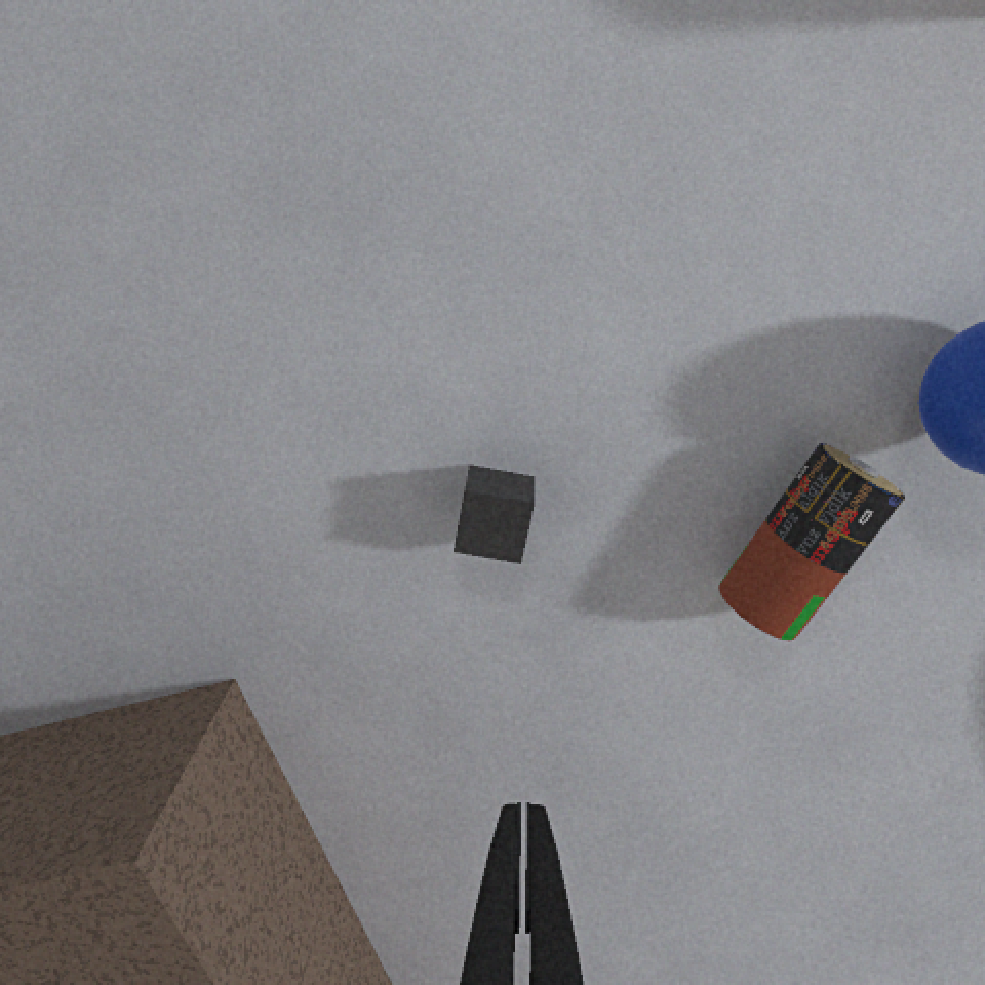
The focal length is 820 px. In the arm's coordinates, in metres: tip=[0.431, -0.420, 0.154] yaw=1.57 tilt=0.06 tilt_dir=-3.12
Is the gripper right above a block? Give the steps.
Block: at (495, 514)
Going straight down, the gripper lands at: (527, 544)
Error right in the picture ~ -0.008 m
Error up in the picture ~ 0.018 m
Picture right, in the arm's axes = (cos(yaw), sin(yaw)) = (cos(1.57), sin(1.57)) = (0.001, 1.000)
Picture up, in the arm's axes = (-sin(yaw), cos(yaw)) = (-1.000, 0.001)
Move = error right * picture right + error up * picture up = -0.008 * (0.001, 1.000) + 0.018 * (-1.000, 0.001) = (-0.018, -0.008) m
New position = tip + move = (0.431, -0.420) + (-0.018, -0.008) = (0.413, -0.428) m
Length of the move = sqrt((-0.018)**2 + (-0.008)**2) = 0.01970 m
Lined up (within 0.02 m)? 0.01970 < 0.02, so yes
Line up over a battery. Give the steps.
Battery: at (809, 542)
Going straight down, the gripper lands at: (527, 544)
Error right in the picture ~ 0.075 m
Error up in the picture ~ 0.014 m
Picture right, in the arm's axes = (cos(yaw), sin(yaw)) = (cos(1.57), sin(1.57)) = (0.001, 1.000)
Picture up, in the arm's axes = (-sin(yaw), cos(yaw)) = (-1.000, 0.001)
Move = error right * picture right + error up * picture up = 0.075 * (0.001, 1.000) + 0.014 * (-1.000, 0.001) = (-0.014, 0.075) m
New position = tip + move = (0.431, -0.420) + (-0.014, 0.075) = (0.417, -0.345) m
Length of the move = sqrt((-0.014)**2 + 0.075**2) = 0.076 m
Lined up before moving (within 0.02 m)? 0.076 >= 0.02, so no
